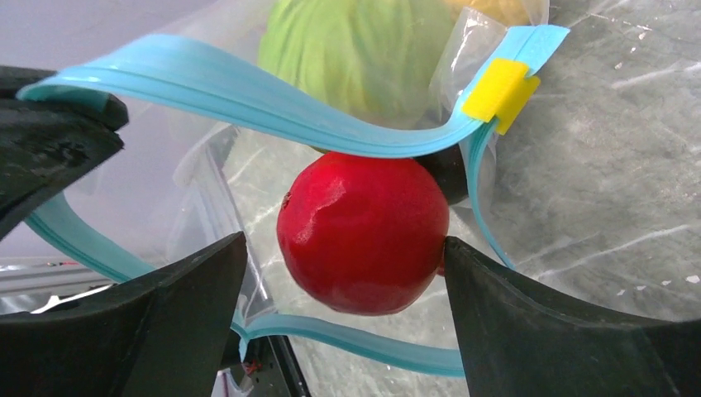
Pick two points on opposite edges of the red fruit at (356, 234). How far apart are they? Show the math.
Physical span ≈ 6.5 cm
Edge pixels: (276, 228), (443, 241)
Span in pixels = √((443 − 276)² + (241 − 228)²) = 168 px
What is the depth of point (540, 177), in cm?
21.4
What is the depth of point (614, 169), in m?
0.188
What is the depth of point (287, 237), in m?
0.135
